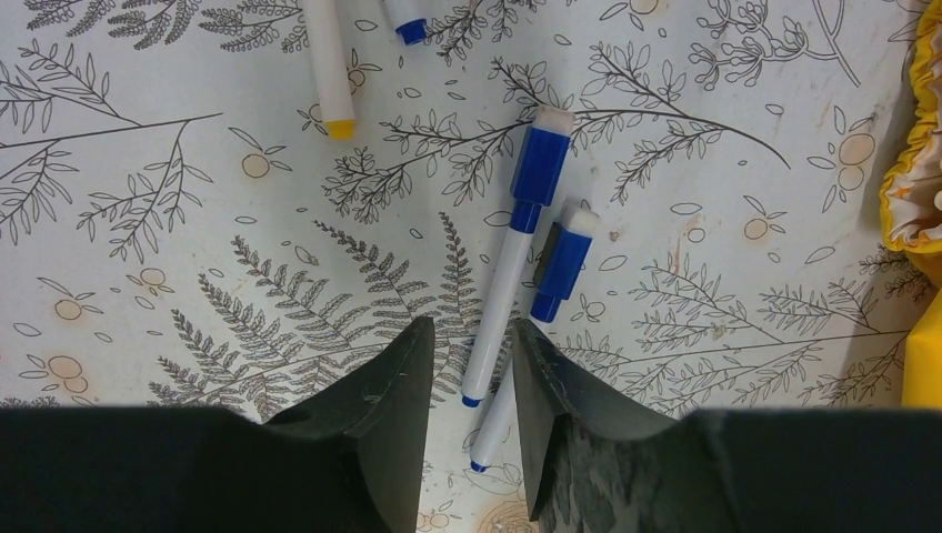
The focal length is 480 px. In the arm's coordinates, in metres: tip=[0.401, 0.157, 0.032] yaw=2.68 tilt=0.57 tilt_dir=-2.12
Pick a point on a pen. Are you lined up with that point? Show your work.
Pen: at (544, 150)
Where the gripper would land: (469, 298)
Error right in the image ≈ 0.023 m
Error up in the image ≈ 0.054 m
Image right, in the arm's axes = (cos(yaw), sin(yaw)) = (cos(2.68), sin(2.68)) = (-0.895, 0.445)
Image up, in the arm's axes = (-sin(yaw), cos(yaw)) = (-0.445, -0.895)
Move = error right · image right + error up · image up = 0.023 · (-0.895, 0.445) + 0.054 · (-0.445, -0.895) = (-0.045, -0.038) m
New position = tip + move = (0.401, 0.157) + (-0.045, -0.038) = (0.356, 0.119) m
Length of the move = √((-0.045)² + (-0.038)²) = 0.059 m
Lined up (within 0.02 m)? 0.059 ≥ 0.02, so no
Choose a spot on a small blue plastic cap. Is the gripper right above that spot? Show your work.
Small blue plastic cap: at (410, 30)
Where the gripper would land: (469, 298)
Error right in the image ≈ -0.016 m
Error up in the image ≈ 0.089 m
Image right, in the arm's axes = (cos(yaw), sin(yaw)) = (cos(2.68), sin(2.68)) = (-0.895, 0.445)
Image up, in the arm's axes = (-sin(yaw), cos(yaw)) = (-0.445, -0.895)
Move = error right · image right + error up · image up = -0.016 · (-0.895, 0.445) + 0.089 · (-0.445, -0.895) = (-0.025, -0.087) m
New position = tip + move = (0.401, 0.157) + (-0.025, -0.087) = (0.376, 0.070) m
Length of the move = √((-0.025)² + (-0.087)²) = 0.091 m
Lined up (within 0.02 m)? 0.091 ≥ 0.02, so no
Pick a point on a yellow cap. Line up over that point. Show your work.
Yellow cap: at (341, 128)
Where the gripper would land: (469, 298)
Error right in the image ≈ -0.039 m
Error up in the image ≈ 0.061 m
Image right, in the arm's axes = (cos(yaw), sin(yaw)) = (cos(2.68), sin(2.68)) = (-0.895, 0.445)
Image up, in the arm's axes = (-sin(yaw), cos(yaw)) = (-0.445, -0.895)
Move = error right · image right + error up · image up = -0.039 · (-0.895, 0.445) + 0.061 · (-0.445, -0.895) = (0.008, -0.072) m
New position = tip + move = (0.401, 0.157) + (0.008, -0.072) = (0.409, 0.085) m
Length of the move = √(0.008² + (-0.072)²) = 0.072 m
Lined up to begin with (within 0.02 m)? 0.072 ≥ 0.02, so no
